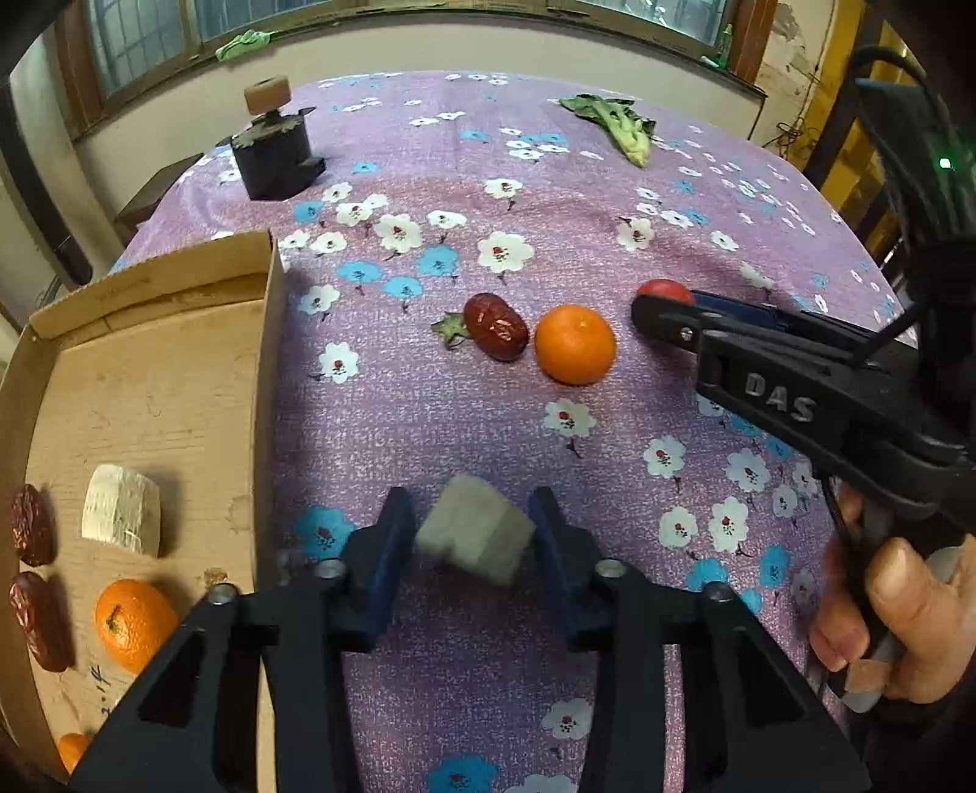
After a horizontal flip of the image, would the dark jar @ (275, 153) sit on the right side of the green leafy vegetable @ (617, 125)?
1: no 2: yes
2
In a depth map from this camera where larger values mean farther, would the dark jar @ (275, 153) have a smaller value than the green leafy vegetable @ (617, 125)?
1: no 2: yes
2
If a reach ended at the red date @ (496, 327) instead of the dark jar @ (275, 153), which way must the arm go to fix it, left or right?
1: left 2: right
1
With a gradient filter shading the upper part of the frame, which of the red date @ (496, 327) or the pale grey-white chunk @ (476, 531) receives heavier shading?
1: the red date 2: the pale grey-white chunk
1
